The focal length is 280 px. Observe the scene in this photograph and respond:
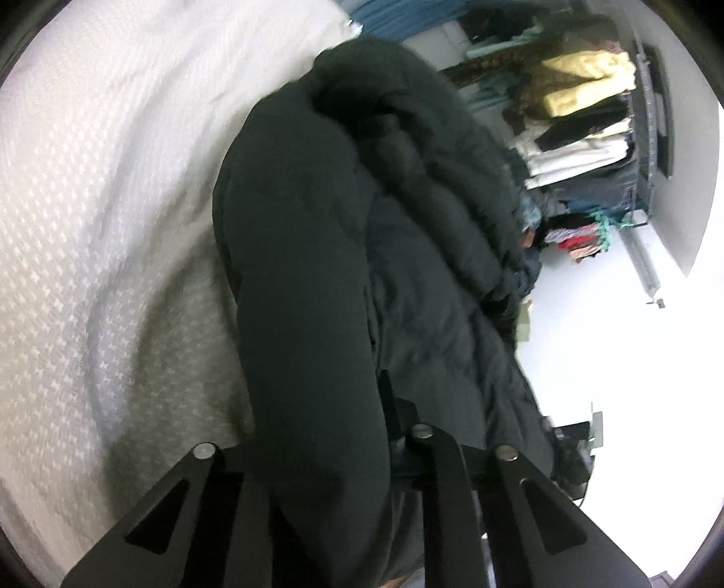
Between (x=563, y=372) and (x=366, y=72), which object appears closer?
(x=366, y=72)

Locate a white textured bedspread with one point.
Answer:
(91, 217)

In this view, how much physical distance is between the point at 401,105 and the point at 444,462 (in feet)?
0.82

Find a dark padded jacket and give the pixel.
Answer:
[326,253]

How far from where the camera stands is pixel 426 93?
204mm

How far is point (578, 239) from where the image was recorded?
1.52m

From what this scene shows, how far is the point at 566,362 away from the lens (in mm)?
1610

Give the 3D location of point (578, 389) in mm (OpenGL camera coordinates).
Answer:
(1594, -606, -1460)

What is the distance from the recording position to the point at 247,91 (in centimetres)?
16.6

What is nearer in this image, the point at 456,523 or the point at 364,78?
the point at 456,523

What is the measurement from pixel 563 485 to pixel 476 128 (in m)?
0.51

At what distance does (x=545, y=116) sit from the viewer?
918 mm

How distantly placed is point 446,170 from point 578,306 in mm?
2245

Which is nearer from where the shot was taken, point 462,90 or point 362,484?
point 362,484

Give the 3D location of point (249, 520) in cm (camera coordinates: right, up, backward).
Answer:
(-2.5, -5.0, -4.7)

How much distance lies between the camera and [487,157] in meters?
0.25

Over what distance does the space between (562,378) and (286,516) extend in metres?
2.21

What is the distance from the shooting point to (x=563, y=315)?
177.5cm

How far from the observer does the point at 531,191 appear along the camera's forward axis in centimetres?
179.9
